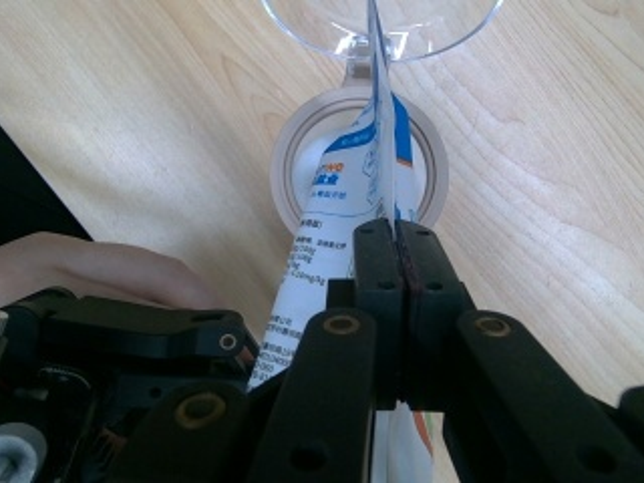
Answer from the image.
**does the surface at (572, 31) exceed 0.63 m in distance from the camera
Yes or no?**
No

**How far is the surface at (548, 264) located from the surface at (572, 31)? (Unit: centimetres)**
15.6 cm

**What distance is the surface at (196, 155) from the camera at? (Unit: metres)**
0.289 m

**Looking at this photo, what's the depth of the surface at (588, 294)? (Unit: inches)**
11.0 in

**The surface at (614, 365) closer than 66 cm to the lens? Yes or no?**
Yes

